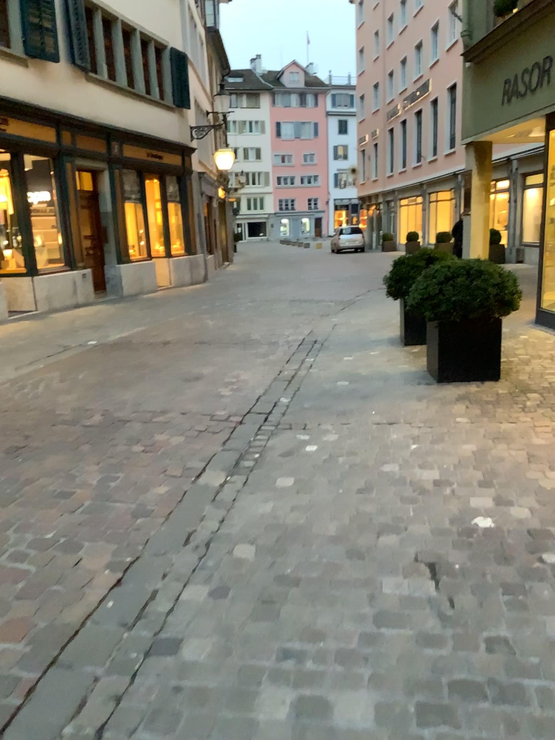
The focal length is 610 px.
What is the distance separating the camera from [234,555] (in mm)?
2496

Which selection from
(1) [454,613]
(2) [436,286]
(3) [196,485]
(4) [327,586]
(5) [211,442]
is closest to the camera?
(1) [454,613]

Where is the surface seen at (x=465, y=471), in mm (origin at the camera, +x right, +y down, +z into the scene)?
(983, 568, 3180)

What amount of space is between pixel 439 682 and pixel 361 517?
1.05m

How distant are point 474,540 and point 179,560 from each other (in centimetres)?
120

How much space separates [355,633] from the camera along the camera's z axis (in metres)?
1.97

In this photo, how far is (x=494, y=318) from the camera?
15.8 ft

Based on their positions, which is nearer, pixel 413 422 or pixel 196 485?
pixel 196 485

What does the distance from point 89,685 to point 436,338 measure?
3.86 metres

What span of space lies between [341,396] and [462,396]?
0.90 m

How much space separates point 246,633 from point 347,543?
2.21 ft

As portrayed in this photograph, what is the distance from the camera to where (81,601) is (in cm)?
222

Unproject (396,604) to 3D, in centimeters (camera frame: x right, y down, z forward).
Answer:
(41, 83, 211)

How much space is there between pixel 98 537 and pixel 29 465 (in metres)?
1.01

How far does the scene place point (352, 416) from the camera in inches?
167

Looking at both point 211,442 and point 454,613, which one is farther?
point 211,442

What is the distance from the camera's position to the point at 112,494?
10.1 feet

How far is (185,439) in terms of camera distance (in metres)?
3.88

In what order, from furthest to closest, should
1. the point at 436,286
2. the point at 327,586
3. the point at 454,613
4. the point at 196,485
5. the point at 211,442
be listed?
the point at 436,286
the point at 211,442
the point at 196,485
the point at 327,586
the point at 454,613

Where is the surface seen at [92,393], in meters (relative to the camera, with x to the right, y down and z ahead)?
(-1.46, 0.25, 4.85)

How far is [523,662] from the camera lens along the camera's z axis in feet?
5.88

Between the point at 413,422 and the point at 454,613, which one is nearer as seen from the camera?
the point at 454,613

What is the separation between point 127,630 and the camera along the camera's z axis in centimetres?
205
